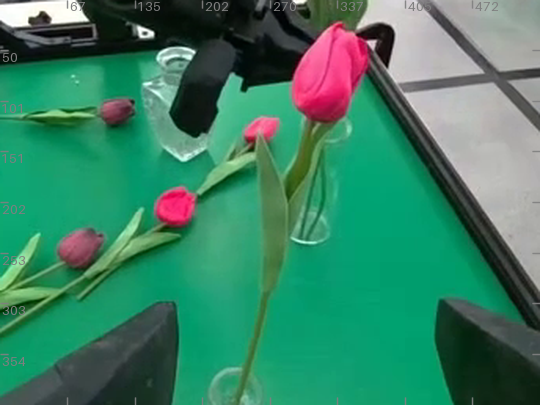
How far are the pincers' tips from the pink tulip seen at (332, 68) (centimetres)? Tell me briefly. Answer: My estimate: 16cm.
